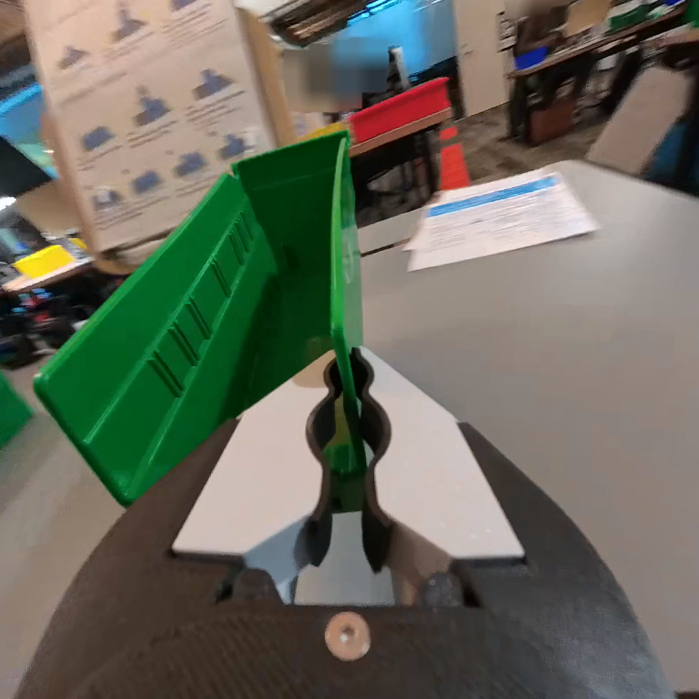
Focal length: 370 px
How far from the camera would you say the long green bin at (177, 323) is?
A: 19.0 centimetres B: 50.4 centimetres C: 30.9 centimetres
A
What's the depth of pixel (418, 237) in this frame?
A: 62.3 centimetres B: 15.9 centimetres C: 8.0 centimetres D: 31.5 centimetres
A
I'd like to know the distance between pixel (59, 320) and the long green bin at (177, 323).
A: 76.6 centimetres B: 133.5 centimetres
A
